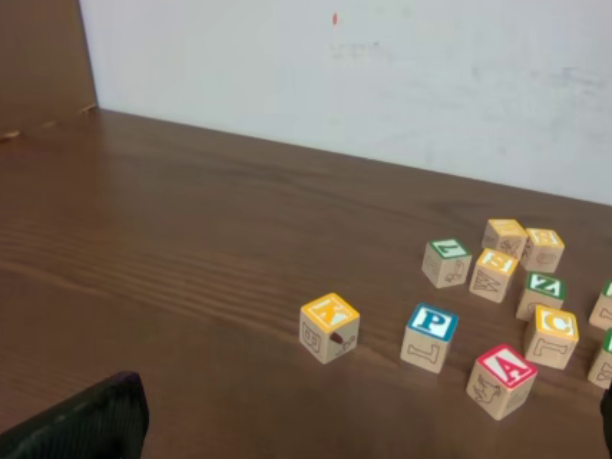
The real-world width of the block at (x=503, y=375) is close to 4 centimetres.
